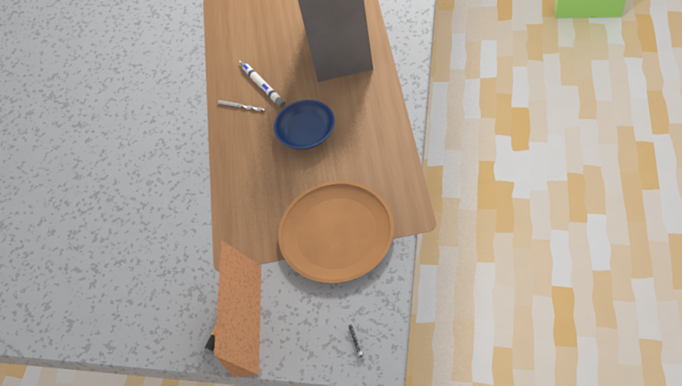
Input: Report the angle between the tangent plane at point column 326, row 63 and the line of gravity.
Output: 0°
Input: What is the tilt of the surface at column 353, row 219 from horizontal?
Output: 0°
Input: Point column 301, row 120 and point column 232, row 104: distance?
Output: 10.9 cm
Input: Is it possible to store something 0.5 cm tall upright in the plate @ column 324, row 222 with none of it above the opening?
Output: yes
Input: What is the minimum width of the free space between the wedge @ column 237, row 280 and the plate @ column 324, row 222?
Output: 3.1 cm
